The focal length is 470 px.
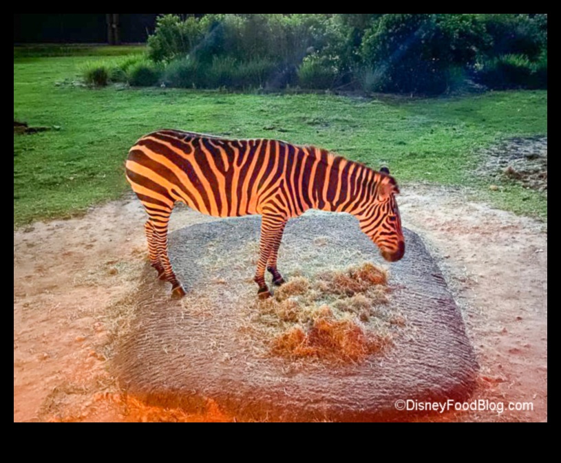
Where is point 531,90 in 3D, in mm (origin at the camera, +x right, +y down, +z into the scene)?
(5105, -2867, 9516)

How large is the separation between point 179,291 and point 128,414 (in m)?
1.30

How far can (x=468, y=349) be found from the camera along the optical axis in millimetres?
3631

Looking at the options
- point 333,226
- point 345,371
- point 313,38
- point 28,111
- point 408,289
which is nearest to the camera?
point 345,371

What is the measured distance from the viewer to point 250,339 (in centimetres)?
361

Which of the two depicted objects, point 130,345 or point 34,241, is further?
point 34,241

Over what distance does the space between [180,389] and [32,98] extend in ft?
18.2

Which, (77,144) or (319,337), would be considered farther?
(77,144)

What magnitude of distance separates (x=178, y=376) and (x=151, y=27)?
4.92 m

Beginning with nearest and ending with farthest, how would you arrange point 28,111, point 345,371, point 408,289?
point 345,371
point 408,289
point 28,111

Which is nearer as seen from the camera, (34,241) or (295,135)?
(34,241)

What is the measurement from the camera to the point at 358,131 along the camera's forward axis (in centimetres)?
826

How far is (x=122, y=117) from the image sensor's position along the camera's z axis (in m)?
7.48

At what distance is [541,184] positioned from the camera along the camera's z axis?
7.11 meters

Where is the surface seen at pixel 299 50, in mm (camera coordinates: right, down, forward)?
(362, -3404, 8805)

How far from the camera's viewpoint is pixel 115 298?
14.8 ft

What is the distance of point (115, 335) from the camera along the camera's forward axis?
3926mm

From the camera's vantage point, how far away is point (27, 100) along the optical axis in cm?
676

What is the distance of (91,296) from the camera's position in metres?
4.55

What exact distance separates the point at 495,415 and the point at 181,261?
10.1ft

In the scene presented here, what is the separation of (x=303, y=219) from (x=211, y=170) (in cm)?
209

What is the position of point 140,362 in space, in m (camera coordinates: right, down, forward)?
(-1.04, 0.97, 3.46)

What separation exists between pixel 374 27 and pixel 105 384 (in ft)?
27.8
